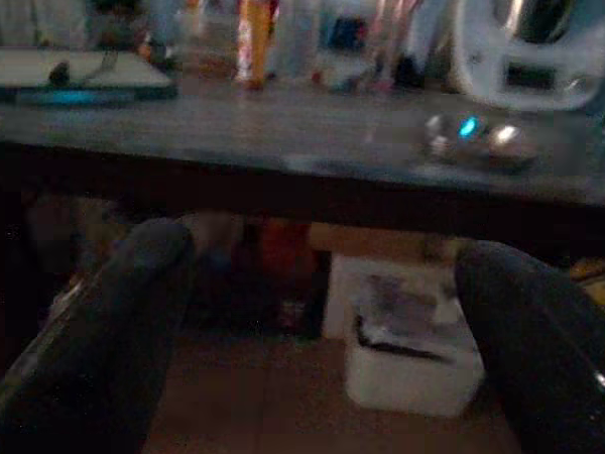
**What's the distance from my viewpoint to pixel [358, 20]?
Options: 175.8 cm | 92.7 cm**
92.7 cm

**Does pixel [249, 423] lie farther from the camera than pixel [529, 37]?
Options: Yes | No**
Yes

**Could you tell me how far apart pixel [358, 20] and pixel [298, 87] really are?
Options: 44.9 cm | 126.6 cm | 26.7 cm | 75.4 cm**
26.7 cm

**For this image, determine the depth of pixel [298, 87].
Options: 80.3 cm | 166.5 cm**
80.3 cm

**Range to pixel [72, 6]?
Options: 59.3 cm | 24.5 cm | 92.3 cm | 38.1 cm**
92.3 cm

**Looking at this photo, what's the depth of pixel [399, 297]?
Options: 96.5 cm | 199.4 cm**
96.5 cm

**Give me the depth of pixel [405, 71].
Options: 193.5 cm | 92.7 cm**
92.7 cm

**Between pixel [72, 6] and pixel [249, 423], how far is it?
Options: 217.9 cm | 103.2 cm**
103.2 cm

